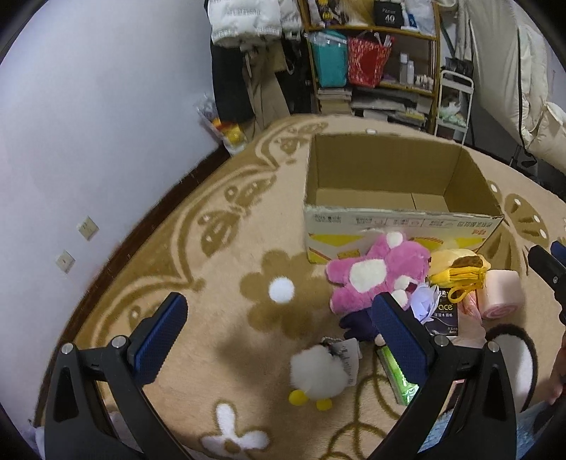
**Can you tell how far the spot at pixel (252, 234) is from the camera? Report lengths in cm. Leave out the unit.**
33.1

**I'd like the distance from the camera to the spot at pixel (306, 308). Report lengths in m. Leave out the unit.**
0.246

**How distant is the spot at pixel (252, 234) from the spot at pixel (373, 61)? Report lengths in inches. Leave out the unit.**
40.0

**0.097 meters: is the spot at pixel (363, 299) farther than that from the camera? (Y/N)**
Y

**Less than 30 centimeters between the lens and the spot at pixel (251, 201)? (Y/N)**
N

